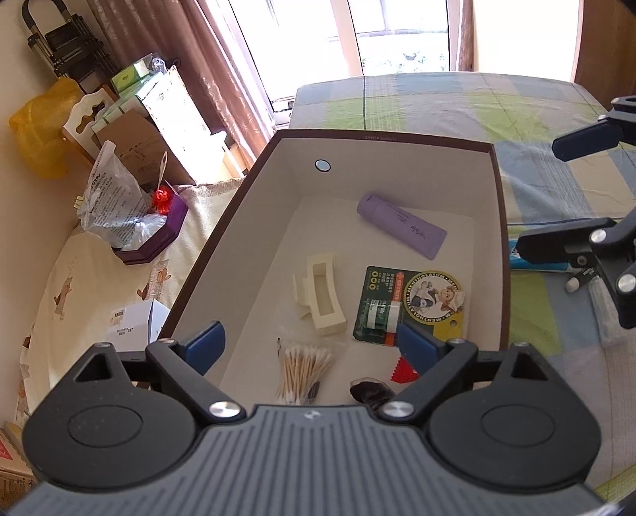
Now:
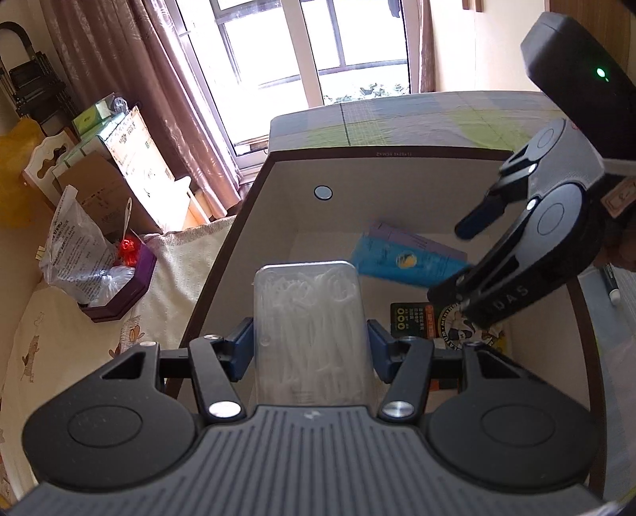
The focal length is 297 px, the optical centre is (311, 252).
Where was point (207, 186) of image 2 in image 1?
[242, 141]
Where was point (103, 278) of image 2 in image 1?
[137, 225]
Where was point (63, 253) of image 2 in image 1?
[99, 202]
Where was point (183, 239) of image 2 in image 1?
[214, 191]
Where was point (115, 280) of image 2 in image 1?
[147, 227]
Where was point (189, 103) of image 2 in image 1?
[227, 61]
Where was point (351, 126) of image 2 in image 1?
[370, 100]
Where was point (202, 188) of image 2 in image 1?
[237, 142]
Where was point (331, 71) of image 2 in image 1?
[371, 34]
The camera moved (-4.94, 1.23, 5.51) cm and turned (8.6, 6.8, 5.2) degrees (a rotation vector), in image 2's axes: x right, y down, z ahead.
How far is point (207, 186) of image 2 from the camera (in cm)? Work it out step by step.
In image 1: (242, 141)
Lens distortion: too large to triangulate
Depth ≈ 144.1 cm
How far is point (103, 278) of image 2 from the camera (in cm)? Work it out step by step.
In image 1: (137, 225)
Lens distortion: too large to triangulate
Depth ≈ 69.0 cm
